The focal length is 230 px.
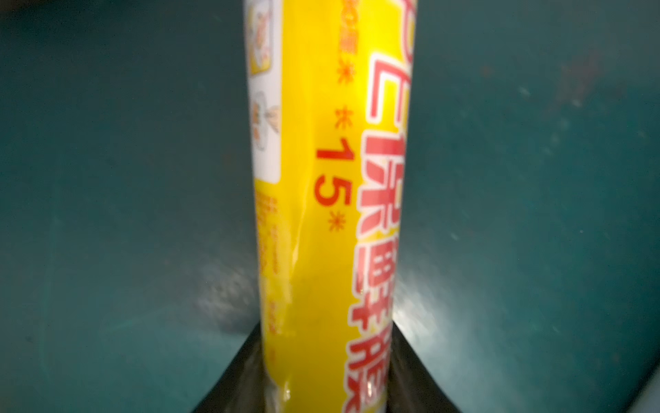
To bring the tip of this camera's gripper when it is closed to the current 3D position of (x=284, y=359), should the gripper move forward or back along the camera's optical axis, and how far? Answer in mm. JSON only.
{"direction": "back", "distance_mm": 38}

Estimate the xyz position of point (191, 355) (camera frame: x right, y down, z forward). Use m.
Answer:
(-0.056, 0.060, 0.096)

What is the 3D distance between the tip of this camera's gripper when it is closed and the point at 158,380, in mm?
74

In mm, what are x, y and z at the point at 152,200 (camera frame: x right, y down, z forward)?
(-62, 0, 83)

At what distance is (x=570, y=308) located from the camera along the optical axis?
4.16 inches

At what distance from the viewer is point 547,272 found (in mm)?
101

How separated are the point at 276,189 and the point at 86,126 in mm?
75

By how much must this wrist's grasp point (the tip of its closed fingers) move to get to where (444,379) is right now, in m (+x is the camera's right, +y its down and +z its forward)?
(0.056, 0.028, 0.014)

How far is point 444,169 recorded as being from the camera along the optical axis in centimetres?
8.9

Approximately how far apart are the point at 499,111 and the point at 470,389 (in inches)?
4.68

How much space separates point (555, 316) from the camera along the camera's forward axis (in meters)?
0.106

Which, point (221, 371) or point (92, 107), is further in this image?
point (221, 371)

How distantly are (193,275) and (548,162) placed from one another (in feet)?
0.473

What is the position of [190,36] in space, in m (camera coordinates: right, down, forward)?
(-0.043, -0.048, 0.073)

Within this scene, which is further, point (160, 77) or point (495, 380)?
point (495, 380)

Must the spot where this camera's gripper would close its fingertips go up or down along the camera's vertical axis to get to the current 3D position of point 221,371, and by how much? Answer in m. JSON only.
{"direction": "down", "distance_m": 0.018}

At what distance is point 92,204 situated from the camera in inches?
3.22

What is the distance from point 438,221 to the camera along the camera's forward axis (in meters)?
0.093

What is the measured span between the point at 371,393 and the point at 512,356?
0.093m

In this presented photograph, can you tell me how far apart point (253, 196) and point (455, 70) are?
0.083m

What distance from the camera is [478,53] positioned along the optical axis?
81mm

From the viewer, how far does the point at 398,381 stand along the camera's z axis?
0.061m

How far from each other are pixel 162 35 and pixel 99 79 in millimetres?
25

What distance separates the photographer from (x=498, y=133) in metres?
0.087
